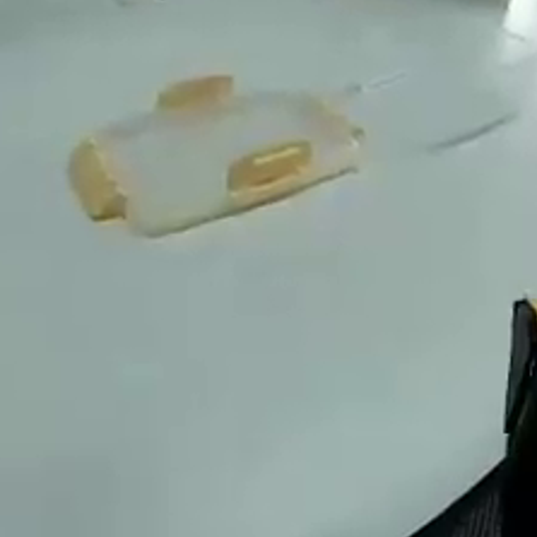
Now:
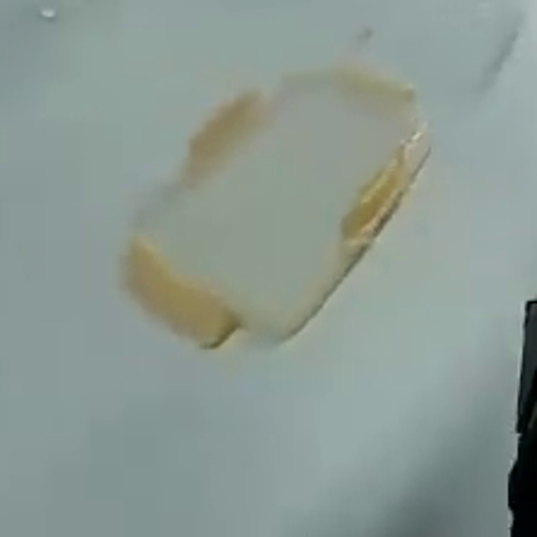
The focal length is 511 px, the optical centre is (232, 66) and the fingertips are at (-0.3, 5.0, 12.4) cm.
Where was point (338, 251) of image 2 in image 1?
[223, 197]
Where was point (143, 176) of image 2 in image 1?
[119, 109]
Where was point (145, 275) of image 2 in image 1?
[82, 164]
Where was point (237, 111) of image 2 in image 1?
[205, 87]
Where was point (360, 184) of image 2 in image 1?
[257, 149]
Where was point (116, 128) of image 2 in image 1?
[124, 81]
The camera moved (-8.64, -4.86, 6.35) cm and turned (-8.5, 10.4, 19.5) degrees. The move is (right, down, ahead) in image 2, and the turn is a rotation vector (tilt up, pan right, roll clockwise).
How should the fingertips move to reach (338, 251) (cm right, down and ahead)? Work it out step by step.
Match in image 1: (223, 197)
Lens distortion: large, but it has little effect on this depth
With the camera's turn undone = (223, 197) rotated by (8.5, -10.4, -19.5) degrees = (163, 132)
Parallax in x = 163 − 338 = -175 px
Pixels from centre = 163 − 232 = -69 px
Depth = (focal length × move right − pixels from centre × move ahead) ÷ parallax = (511 × (-8.64) − (-69) × 6.35) ÷ (-175) = (-4415.04 − (-438.15)) ÷ (-175) = -3976.89 ÷ (-175) = 22.7 cm
Right of the camera ≈ 5.0 cm
Down from the camera ≈ 8.8 cm
Offset = (right, down, depth) − fingertips = (5.0, 8.8, 22.7) − (-0.3, 5.0, 12.4) = (5.3, 3.8, 10.3) cm
Would closing now pinch that exact spot? no
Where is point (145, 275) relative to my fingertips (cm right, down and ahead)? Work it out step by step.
Match in image 1: (82, 164)
Lens distortion: large, but it has little effect on this depth
With the camera's turn undone = (82, 164) rotated by (8.5, -10.4, -19.5) degrees = (13, 154)
Parallax in x = 13 − 145 = -132 px
Pixels from centre = 13 − 232 = -219 px
Depth = (focal length × move right − pixels from centre × move ahead) ÷ parallax = (511 × (-8.64) − (-219) × 6.35) ÷ (-132) = (-4415.04 − (-1390.65)) ÷ (-132) = -3024.39 ÷ (-132) = 22.9 cm
Right of the camera ≈ -4.2 cm
Down from the camera ≈ 10.1 cm
Offset = (right, down, depth) − fingertips = (-4.2, 10.1, 22.9) − (-0.3, 5.0, 12.4) = (-3.9, 5.1, 10.5) cm
Would closing now pinch that exact spot? no
